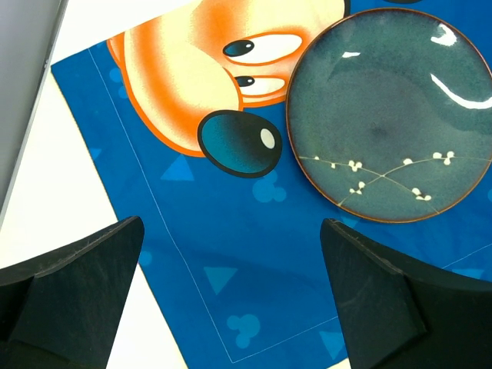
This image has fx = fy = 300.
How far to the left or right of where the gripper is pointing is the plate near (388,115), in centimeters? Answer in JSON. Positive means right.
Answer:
{"right_cm": 15.7}
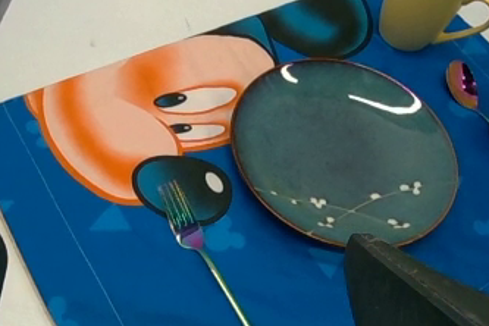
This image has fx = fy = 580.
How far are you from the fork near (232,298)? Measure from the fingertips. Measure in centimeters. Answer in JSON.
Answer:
{"result_cm": 32.2}
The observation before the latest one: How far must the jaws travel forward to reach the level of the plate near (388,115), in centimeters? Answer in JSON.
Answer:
{"result_cm": 17.6}
